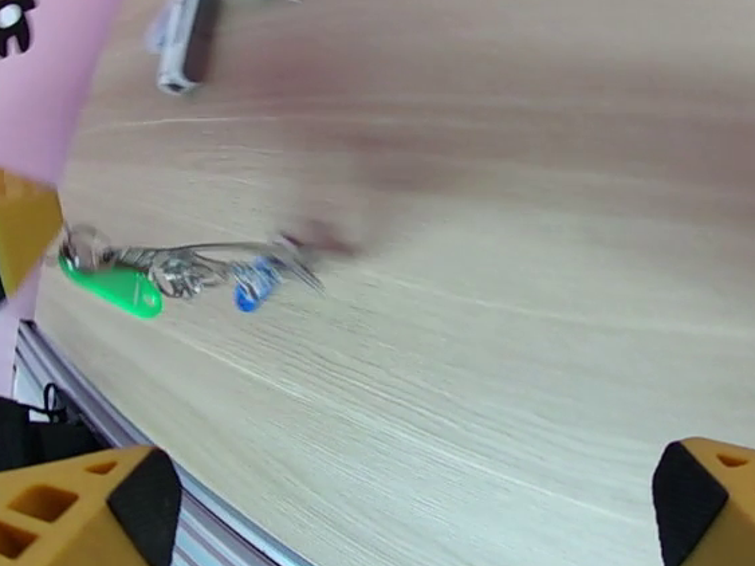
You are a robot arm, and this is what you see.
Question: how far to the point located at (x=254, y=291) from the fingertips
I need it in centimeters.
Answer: 29.2 cm.

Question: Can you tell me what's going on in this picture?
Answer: A gripper with yellow-orange and black fingers hovers over a pale wood-grain surface, where a blurry metallic cluster with green and blue tags lies near the left side.

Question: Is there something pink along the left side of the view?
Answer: Yes, at the upper left.

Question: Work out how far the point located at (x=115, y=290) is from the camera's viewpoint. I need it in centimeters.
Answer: 20.1 cm.

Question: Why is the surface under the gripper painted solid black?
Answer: It isn't black; it's a pale, wood-grain surface.

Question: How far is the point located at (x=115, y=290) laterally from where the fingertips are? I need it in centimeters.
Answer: 12.0 cm left.

